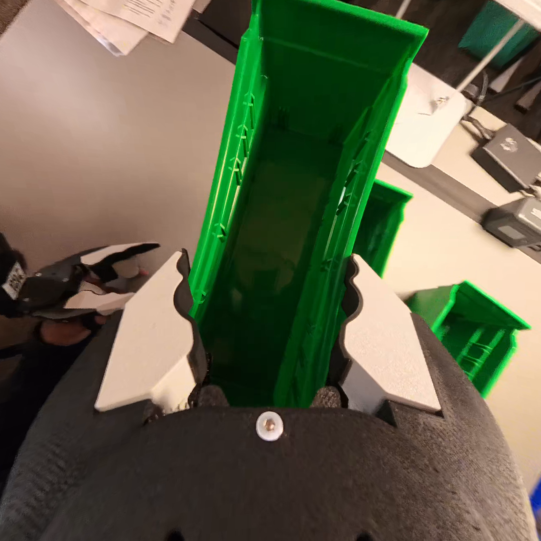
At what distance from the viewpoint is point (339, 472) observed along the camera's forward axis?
0.145 ft

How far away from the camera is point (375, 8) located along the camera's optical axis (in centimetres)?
132.4

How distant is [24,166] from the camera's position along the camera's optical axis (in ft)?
1.33

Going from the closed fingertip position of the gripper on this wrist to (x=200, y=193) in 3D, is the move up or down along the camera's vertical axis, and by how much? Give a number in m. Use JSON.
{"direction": "up", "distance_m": 0.123}

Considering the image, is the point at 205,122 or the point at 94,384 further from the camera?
the point at 205,122

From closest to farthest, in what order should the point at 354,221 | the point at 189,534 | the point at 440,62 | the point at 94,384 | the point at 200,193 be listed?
1. the point at 189,534
2. the point at 94,384
3. the point at 354,221
4. the point at 200,193
5. the point at 440,62

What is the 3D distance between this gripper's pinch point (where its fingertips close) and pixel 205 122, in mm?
383

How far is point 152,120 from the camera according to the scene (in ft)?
1.35

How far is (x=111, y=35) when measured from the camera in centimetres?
41.9

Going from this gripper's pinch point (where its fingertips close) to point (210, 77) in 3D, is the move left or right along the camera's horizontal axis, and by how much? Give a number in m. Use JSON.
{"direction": "left", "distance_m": 0.109}

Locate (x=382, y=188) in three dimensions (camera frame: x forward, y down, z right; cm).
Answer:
(28.8, -10.4, 14.2)

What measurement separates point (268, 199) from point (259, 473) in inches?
8.13

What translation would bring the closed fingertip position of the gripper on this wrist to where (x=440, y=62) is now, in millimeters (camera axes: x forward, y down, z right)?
(1147, -1178, 973)

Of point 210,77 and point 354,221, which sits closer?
point 354,221

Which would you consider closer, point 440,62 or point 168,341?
point 168,341

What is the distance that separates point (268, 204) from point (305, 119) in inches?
3.30

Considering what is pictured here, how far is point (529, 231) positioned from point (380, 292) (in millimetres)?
448

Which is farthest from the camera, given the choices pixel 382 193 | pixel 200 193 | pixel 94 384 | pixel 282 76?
pixel 200 193

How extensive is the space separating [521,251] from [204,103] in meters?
0.63

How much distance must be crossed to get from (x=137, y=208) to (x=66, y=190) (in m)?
0.13

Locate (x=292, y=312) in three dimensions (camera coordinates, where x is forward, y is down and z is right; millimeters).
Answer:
(214, 39, 21)

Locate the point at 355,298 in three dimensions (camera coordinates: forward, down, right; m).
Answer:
(0.097, 0.012, 0.037)

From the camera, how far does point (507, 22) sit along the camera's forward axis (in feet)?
3.76

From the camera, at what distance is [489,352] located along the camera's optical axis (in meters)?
0.32

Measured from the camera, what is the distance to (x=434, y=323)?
0.974 feet

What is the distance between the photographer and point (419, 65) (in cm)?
129.4

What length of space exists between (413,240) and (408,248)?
1.8 centimetres
